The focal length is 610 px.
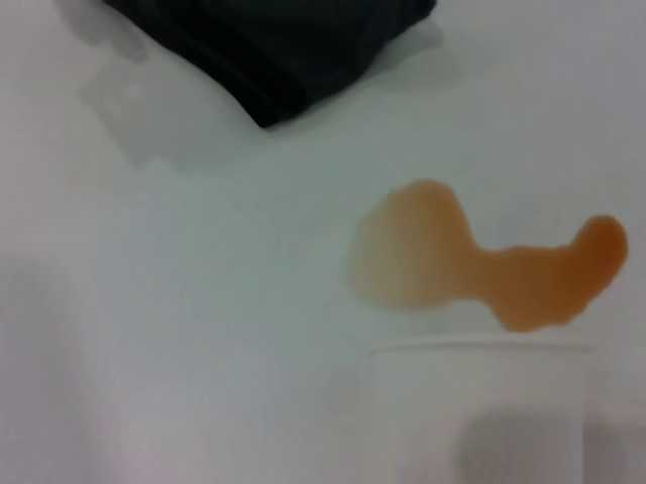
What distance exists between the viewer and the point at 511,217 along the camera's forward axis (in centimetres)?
26.3

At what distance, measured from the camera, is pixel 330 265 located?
255 mm

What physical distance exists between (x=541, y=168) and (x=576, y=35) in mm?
77

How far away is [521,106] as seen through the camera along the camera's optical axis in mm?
283

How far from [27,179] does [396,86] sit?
6.64 inches

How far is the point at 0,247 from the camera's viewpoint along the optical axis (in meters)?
0.256

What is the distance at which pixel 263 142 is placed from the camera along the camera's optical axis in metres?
0.274

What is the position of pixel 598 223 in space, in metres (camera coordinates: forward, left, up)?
(0.263, -0.115, 0.009)

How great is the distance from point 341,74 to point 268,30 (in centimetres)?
3.7

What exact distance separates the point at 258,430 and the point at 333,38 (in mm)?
167

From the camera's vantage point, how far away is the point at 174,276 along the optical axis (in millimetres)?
253

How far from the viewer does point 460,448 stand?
22.9 centimetres

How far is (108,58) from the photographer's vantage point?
28.8 cm

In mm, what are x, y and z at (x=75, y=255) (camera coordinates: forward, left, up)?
(256, 106, -5)

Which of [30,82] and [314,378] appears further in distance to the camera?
[30,82]

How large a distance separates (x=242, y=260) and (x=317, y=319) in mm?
40

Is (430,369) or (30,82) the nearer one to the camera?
(430,369)

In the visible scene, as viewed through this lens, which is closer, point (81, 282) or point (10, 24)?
point (81, 282)

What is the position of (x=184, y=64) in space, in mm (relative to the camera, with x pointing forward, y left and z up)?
(287, 68, 84)

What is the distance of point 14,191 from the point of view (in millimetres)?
265

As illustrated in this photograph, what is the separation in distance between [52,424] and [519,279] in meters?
0.192
